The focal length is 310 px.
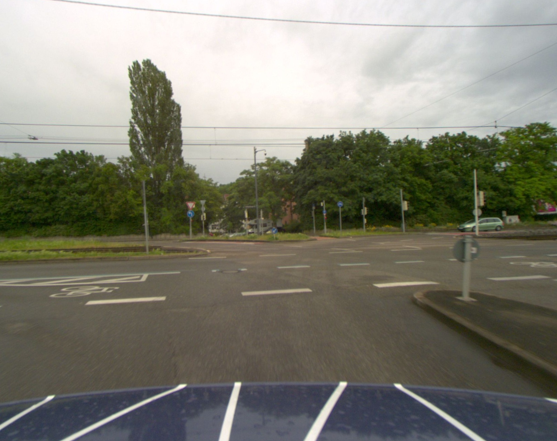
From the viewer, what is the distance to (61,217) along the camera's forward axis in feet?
104

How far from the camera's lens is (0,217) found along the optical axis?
2962 cm

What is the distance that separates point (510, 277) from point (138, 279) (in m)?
10.1

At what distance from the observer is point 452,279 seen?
29.0 feet

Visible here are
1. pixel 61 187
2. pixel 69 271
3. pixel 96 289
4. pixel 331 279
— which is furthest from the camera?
pixel 61 187

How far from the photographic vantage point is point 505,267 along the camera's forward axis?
10.9m

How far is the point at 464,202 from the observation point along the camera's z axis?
1776 inches

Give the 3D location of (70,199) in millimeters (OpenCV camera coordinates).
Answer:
(-22214, -2213, 30533)

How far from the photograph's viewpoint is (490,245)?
60.8ft

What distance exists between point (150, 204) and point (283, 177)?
60.0ft

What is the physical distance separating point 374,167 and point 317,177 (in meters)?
7.25

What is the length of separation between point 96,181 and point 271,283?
106ft

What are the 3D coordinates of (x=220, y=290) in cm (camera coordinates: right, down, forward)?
(-140, 165, 718)

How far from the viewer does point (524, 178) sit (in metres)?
46.9

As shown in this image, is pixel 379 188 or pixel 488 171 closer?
pixel 379 188

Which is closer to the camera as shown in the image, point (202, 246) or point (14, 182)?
point (202, 246)

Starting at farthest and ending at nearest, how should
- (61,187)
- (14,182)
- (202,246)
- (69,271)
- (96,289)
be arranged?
1. (61,187)
2. (14,182)
3. (202,246)
4. (69,271)
5. (96,289)

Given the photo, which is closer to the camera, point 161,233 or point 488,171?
point 161,233

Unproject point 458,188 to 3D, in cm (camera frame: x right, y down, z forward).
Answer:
(2462, -438, 4762)

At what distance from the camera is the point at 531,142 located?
45.2 m

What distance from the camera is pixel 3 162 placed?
3397 centimetres

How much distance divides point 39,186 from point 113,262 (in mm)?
27811

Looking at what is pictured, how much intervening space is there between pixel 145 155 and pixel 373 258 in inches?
1427
